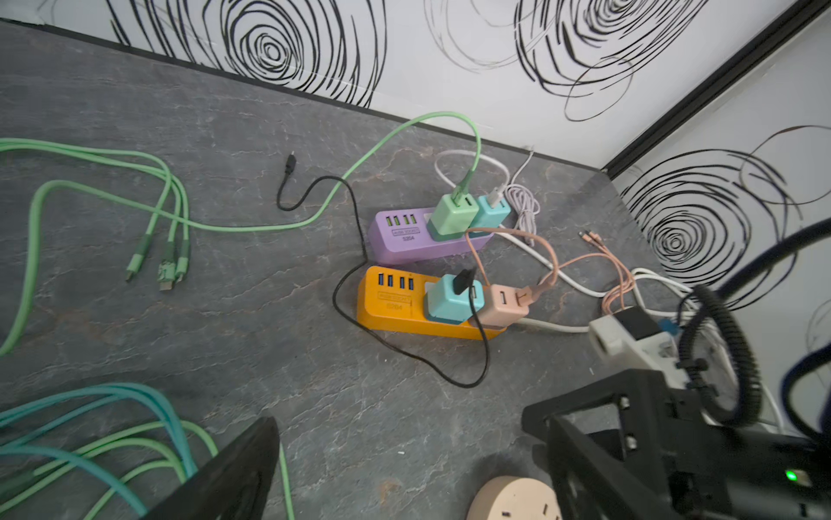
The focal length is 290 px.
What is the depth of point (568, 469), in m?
0.081
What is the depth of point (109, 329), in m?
0.207
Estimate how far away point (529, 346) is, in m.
0.353
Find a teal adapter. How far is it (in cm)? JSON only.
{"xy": [451, 302], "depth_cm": 24.6}
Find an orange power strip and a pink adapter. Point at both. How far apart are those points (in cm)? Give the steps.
Orange power strip: at (394, 310), depth ≈ 26.9 cm
Pink adapter: at (503, 306), depth ≈ 26.3 cm
Difference in the image plane ≈ 9.9 cm
Depth difference = 26.9 - 26.3 = 0.6 cm
Distance = √(difference in the image plane² + depth difference²) = √(9.9² + 0.6²) = 9.9 cm
